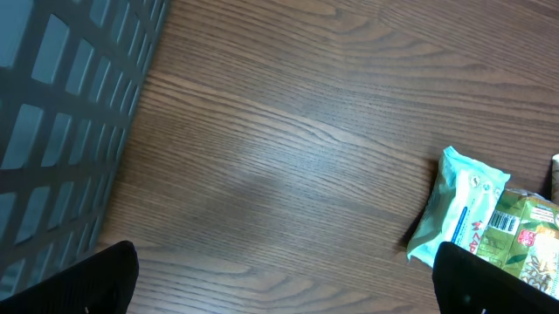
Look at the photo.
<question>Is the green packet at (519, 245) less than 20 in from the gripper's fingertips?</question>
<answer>Yes.</answer>
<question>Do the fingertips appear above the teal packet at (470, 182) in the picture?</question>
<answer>No.</answer>
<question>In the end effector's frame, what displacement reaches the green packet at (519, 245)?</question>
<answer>Right 9.8 in / down 5.4 in / forward 6.0 in.</answer>
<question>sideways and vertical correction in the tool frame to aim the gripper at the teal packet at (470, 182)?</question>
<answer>Right 7.5 in / down 2.9 in.</answer>
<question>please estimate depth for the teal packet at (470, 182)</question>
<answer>11.1 in.</answer>
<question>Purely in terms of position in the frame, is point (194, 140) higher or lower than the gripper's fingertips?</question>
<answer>Higher.</answer>
